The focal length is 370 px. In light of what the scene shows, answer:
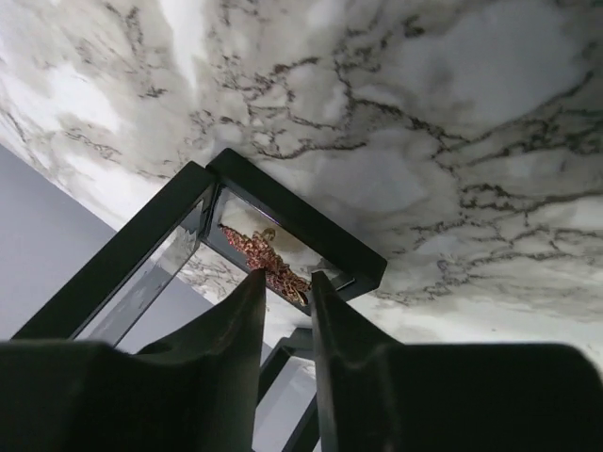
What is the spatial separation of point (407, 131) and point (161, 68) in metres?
0.076

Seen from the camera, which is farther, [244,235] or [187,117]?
[244,235]

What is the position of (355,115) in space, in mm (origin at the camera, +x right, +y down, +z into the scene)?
(12, -27, 86)

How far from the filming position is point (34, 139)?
0.225 meters

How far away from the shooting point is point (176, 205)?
0.369 feet

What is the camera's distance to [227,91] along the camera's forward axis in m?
0.103

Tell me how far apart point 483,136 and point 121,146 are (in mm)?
152

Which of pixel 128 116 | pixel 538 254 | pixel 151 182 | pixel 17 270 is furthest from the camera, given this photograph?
pixel 17 270

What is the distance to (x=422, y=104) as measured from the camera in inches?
2.98

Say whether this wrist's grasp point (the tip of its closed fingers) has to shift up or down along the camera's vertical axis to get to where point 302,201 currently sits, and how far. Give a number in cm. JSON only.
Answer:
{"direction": "up", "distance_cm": 2.8}

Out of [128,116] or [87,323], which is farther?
[128,116]

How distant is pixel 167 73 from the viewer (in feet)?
0.362

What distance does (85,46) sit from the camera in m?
0.121

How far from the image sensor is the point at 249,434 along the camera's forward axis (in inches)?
4.37

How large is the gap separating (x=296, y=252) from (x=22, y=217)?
27.9 cm

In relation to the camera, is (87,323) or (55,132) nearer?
(87,323)

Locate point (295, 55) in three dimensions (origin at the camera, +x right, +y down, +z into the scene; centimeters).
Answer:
(-0.2, -3.9, 8.2)

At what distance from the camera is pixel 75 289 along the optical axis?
0.098 metres

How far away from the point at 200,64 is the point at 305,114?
1.30 inches

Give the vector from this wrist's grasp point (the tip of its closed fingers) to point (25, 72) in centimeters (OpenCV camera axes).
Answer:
(-11.5, -8.7, 1.0)

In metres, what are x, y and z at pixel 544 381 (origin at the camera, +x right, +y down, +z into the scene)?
(0.021, 0.013, 0.032)

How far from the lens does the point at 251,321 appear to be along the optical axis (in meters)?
0.111

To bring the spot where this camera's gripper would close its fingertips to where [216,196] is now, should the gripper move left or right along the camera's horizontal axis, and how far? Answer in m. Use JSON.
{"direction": "left", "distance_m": 0.025}

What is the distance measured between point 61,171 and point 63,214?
80 millimetres

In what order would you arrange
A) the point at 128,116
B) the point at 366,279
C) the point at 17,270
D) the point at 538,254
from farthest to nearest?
the point at 17,270, the point at 128,116, the point at 366,279, the point at 538,254

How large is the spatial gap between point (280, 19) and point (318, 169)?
42mm

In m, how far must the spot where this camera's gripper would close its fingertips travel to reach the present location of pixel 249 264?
0.018
